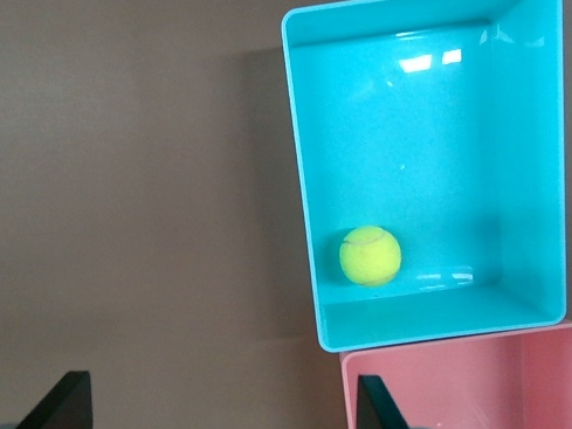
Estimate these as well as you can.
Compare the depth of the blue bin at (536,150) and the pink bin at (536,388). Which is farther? the pink bin
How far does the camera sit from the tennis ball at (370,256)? 48.2 cm
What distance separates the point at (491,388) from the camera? 56.3 cm
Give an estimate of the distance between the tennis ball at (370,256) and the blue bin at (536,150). 19.3 cm
